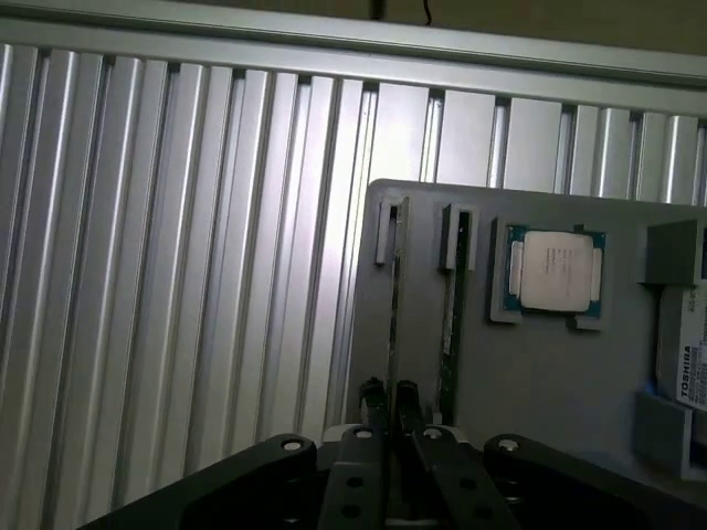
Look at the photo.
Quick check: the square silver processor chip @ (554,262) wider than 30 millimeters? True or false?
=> true
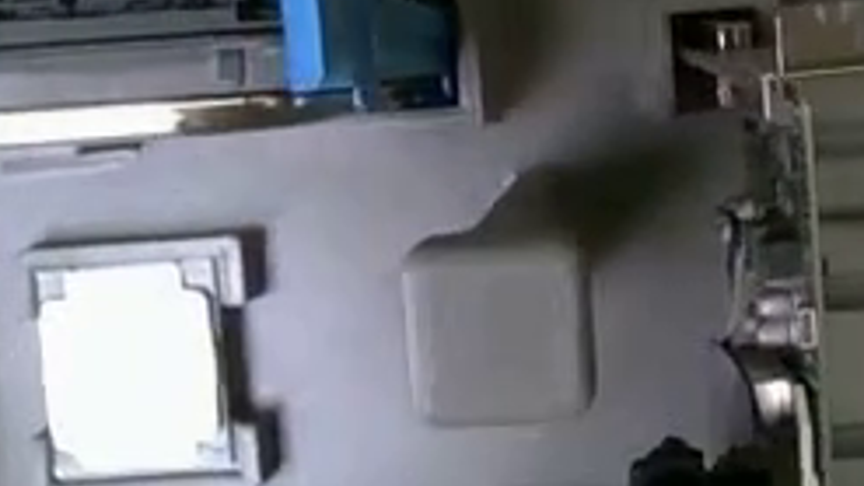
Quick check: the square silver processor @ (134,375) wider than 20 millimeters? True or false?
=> true
